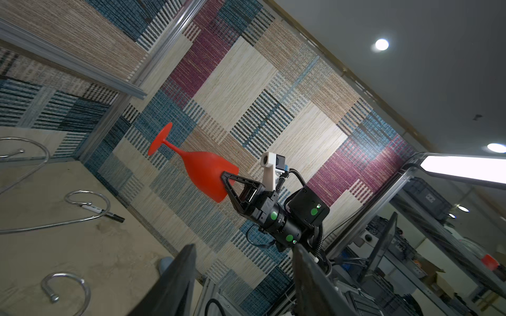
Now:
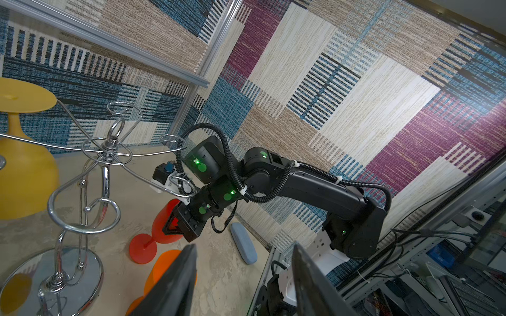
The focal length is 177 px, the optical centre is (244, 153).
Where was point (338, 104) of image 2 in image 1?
[276, 138]
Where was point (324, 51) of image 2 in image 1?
[266, 88]
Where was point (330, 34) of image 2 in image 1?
[272, 74]
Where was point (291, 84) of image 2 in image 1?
[235, 112]
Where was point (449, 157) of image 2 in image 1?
[352, 190]
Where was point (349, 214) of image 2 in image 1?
moved
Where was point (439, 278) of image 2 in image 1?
[344, 294]
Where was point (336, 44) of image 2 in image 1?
[276, 84]
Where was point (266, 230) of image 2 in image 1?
[201, 260]
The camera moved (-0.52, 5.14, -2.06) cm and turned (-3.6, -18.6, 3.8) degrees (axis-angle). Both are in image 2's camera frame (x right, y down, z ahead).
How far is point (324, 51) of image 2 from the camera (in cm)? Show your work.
Same point in image 1: (266, 88)
Lens distortion: small, but non-square pixels can throw off triangulation
Estimated depth ~ 63.9 cm
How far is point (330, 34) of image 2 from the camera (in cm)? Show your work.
Same point in image 1: (272, 74)
Lens distortion: small, but non-square pixels can throw off triangulation
Estimated depth ~ 62.5 cm
